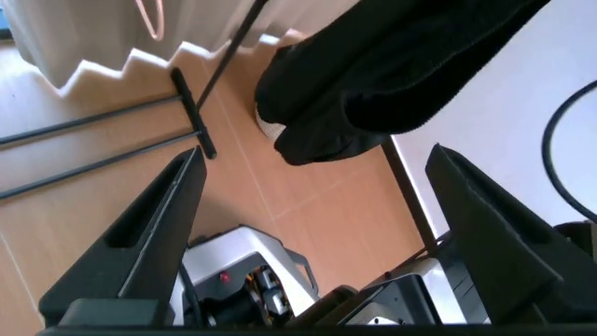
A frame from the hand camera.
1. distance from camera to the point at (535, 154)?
4.2 ft.
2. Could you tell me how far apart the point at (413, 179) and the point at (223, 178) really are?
3.5 ft.
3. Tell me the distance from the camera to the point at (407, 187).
5.9 ft.
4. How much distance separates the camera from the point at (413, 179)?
5.7 ft.
